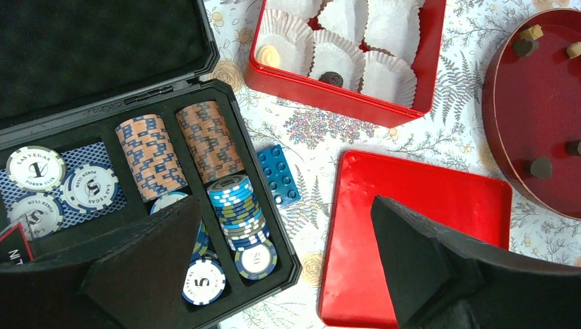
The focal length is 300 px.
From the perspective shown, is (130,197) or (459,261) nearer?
(459,261)

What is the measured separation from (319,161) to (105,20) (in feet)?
0.799

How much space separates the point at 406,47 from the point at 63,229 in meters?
0.416

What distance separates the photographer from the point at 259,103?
34.8 centimetres

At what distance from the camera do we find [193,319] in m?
0.263

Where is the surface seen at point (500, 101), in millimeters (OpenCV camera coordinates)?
(294, -88, 421)

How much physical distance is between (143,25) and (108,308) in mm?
255

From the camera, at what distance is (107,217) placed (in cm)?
25.8

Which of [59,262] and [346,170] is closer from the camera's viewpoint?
[59,262]

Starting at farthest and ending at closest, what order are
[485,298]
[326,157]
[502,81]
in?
[502,81]
[326,157]
[485,298]

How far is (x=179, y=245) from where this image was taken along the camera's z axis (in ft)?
0.392

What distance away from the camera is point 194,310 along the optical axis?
0.878 ft

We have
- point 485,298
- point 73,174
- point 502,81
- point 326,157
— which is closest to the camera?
point 485,298

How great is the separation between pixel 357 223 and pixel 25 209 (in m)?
0.320

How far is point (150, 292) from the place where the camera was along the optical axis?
0.313 feet

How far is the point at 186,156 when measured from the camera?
27.3 centimetres

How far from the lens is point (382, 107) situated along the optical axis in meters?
0.321

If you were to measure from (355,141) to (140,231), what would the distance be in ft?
1.004

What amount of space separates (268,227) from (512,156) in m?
0.361

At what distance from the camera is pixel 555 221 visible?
429mm

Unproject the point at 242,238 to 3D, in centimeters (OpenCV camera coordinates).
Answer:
(-4.2, 6.5, 26.5)

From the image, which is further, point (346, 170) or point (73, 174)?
point (346, 170)

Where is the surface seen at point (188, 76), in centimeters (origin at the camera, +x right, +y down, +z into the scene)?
(-9.3, -8.0, 27.8)
